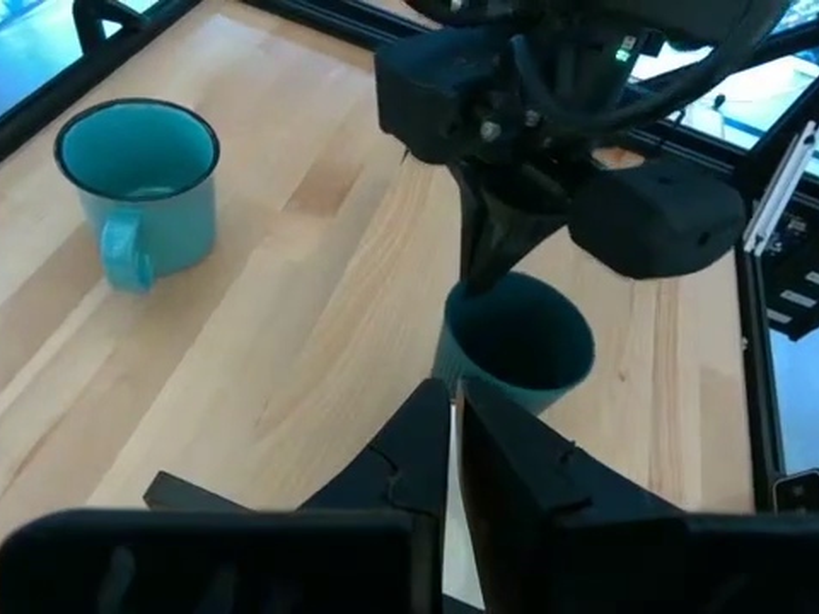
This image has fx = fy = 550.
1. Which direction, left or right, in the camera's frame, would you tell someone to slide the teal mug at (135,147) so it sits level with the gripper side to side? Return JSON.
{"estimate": "right"}
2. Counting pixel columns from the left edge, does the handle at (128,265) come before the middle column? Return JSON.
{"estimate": "yes"}
